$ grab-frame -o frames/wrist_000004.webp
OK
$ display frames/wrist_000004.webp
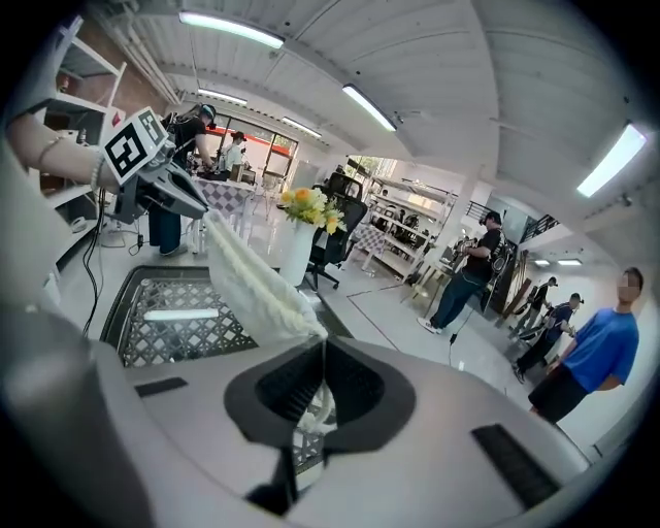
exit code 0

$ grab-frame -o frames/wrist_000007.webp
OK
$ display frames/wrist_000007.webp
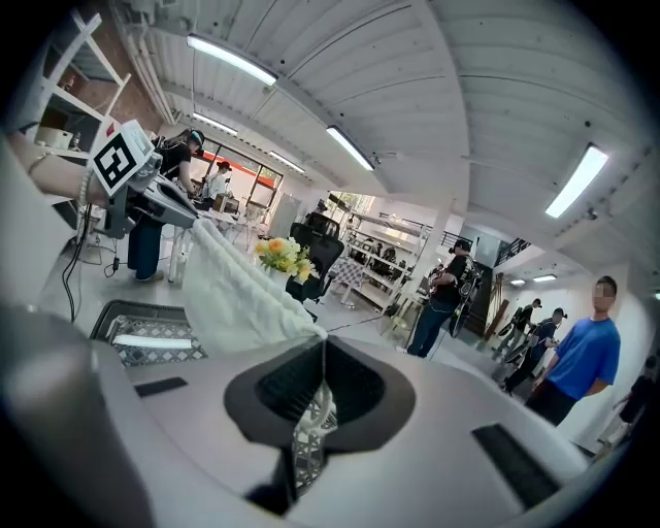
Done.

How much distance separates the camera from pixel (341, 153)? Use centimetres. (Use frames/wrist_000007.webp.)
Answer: 312
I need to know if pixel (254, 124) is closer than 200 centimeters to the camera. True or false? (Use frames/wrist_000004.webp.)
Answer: False.
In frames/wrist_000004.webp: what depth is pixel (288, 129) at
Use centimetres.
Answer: 417
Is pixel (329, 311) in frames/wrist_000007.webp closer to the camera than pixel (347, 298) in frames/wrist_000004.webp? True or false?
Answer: False.
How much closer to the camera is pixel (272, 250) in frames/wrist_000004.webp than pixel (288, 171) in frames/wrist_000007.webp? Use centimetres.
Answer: 266
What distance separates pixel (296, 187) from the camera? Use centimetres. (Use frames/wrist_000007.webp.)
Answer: 530
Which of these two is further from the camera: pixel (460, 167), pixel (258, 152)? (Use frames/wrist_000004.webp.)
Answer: pixel (258, 152)
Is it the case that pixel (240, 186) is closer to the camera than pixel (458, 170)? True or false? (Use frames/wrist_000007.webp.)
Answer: False.
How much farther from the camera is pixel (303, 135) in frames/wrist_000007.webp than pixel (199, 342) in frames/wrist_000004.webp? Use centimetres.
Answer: 261
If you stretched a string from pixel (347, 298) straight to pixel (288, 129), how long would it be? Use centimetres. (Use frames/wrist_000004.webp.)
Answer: 554
